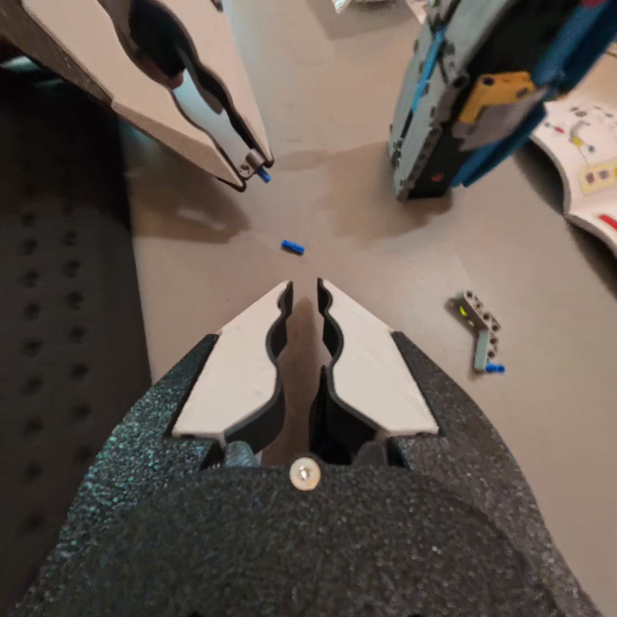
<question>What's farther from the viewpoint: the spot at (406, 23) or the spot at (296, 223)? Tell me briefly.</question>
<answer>The farther one is the spot at (406, 23).</answer>
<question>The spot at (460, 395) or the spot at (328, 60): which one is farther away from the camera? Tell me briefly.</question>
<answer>The spot at (328, 60) sits farther back.</answer>
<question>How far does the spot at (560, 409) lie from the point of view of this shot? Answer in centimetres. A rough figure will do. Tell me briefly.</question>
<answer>Close to 15 cm.</answer>
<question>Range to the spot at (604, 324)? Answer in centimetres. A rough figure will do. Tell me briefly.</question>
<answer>16 cm, roughly.</answer>
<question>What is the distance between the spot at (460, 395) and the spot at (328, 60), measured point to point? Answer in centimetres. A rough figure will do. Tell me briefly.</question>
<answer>Estimated: 29 cm.</answer>
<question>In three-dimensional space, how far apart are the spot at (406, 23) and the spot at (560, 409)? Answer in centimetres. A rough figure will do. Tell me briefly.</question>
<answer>The distance is about 33 cm.</answer>
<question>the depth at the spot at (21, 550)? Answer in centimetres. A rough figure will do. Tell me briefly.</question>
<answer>Close to 12 cm.</answer>
